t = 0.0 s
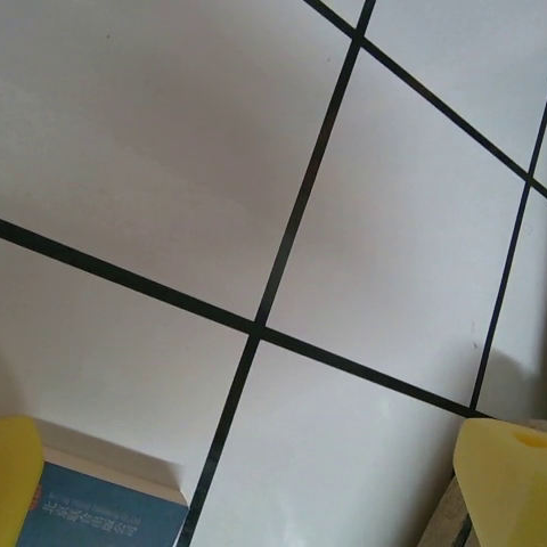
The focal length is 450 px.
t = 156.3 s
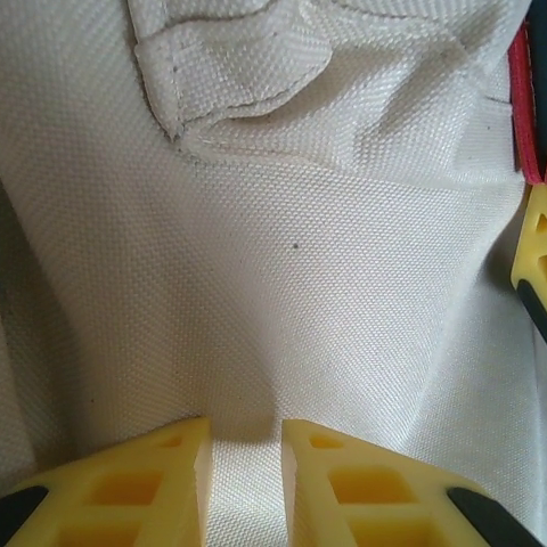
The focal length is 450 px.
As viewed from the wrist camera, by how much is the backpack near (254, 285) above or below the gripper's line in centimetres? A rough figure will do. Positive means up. +3
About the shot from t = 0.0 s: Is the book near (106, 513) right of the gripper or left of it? left
